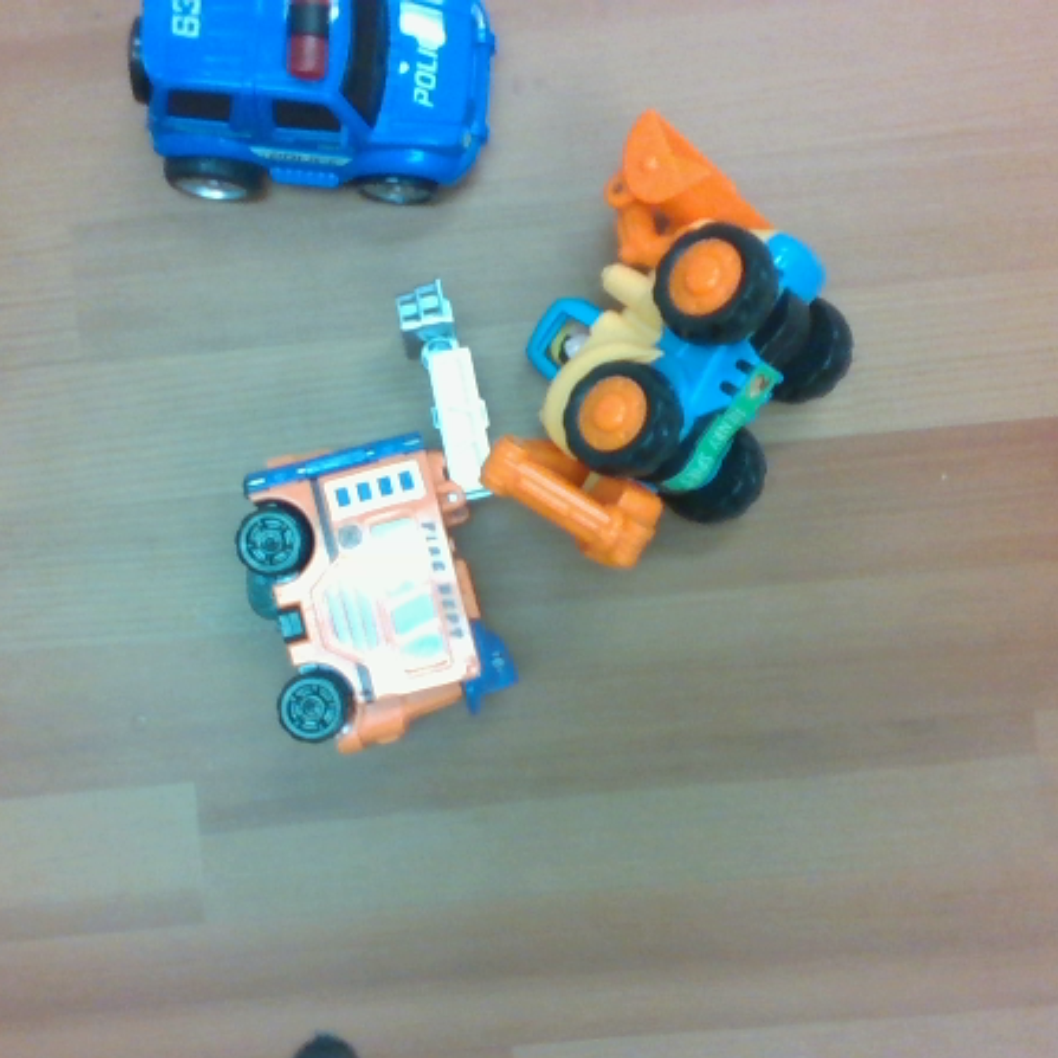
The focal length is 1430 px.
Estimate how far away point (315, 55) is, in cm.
31.4
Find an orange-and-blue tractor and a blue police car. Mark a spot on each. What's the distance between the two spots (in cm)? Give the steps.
Orange-and-blue tractor: pixel (687, 379), depth ≈ 30.9 cm
Blue police car: pixel (311, 91), depth ≈ 31.9 cm
Difference across the image ≈ 10.5 cm
Depth difference = 31.9 − 30.9 = 1.0 cm
Straight-line distance = √(difference across the image² + depth difference²) = √(10.5² + 1.0²) = 10.5 cm
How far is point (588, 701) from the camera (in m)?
0.36
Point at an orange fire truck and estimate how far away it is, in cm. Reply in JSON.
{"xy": [370, 604], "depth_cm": 33.7}
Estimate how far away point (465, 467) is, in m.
0.35
